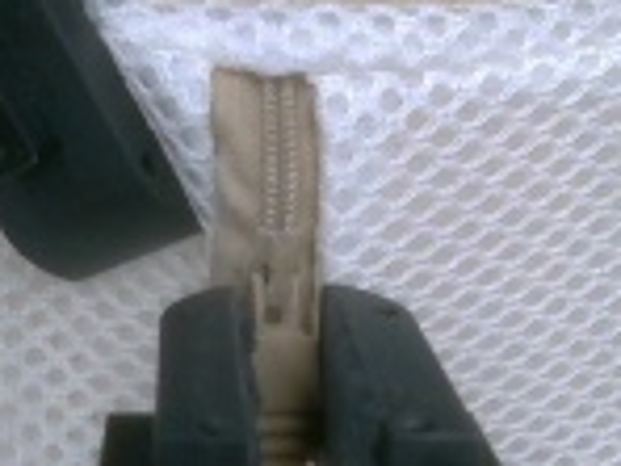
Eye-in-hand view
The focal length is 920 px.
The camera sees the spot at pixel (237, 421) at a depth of seven centimetres.
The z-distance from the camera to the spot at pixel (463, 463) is seven centimetres.
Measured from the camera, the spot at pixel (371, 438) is seven centimetres away.
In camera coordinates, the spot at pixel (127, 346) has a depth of twelve centimetres.
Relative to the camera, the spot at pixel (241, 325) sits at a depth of nine centimetres.
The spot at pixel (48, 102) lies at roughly ten centimetres from the camera.
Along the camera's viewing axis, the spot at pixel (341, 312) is nine centimetres out.
